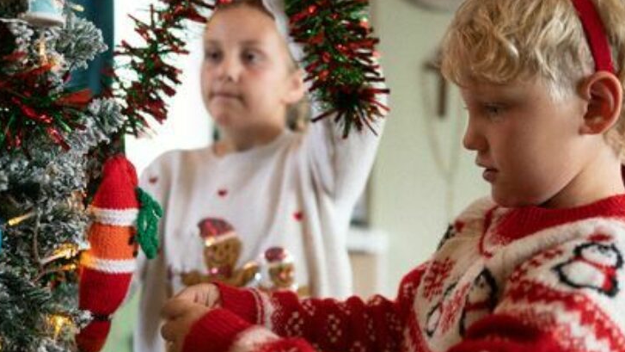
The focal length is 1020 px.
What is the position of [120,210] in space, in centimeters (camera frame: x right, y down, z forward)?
(-20, 4, 105)

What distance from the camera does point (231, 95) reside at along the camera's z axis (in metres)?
1.67

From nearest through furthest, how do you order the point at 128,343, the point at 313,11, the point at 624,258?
the point at 624,258 → the point at 313,11 → the point at 128,343

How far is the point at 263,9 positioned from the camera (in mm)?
1675

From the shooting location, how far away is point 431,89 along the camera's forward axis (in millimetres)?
3175

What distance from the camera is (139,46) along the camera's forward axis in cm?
117

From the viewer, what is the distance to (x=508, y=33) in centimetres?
98

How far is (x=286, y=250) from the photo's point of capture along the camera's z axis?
153 cm

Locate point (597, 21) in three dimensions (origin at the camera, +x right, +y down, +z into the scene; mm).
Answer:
(277, -149, 995)

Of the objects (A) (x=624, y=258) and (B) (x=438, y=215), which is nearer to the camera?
(A) (x=624, y=258)

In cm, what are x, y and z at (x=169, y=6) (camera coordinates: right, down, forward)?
(-17, -20, 119)

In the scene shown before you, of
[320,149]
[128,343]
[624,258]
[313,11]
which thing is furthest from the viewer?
[128,343]

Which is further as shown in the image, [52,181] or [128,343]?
[128,343]

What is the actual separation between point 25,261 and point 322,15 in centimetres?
45

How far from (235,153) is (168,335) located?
2.29 ft

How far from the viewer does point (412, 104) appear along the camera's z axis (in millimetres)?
3175

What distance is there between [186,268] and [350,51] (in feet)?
1.63

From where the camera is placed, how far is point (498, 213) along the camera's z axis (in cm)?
111

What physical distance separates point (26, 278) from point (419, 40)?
235 cm

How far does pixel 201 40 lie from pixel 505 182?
92cm

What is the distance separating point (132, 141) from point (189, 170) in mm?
260

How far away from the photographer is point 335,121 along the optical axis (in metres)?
1.30
